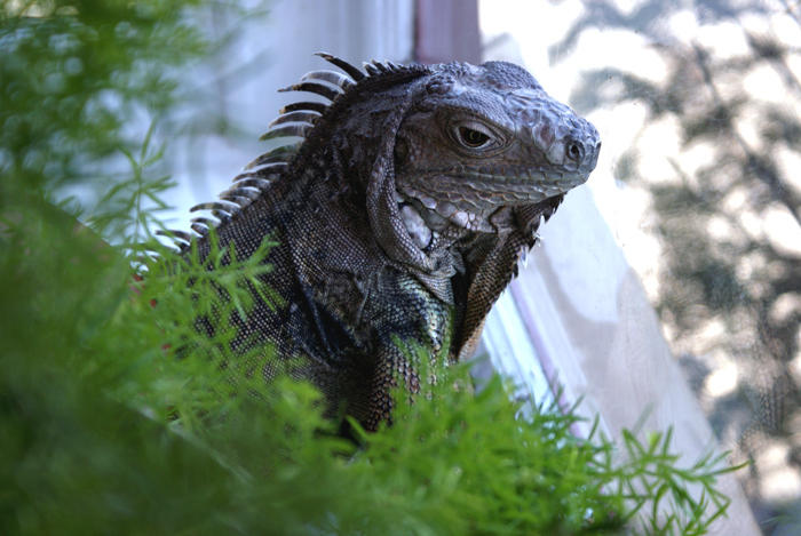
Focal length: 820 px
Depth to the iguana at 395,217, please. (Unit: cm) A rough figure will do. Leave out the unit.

32

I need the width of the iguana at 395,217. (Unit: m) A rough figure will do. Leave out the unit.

0.12

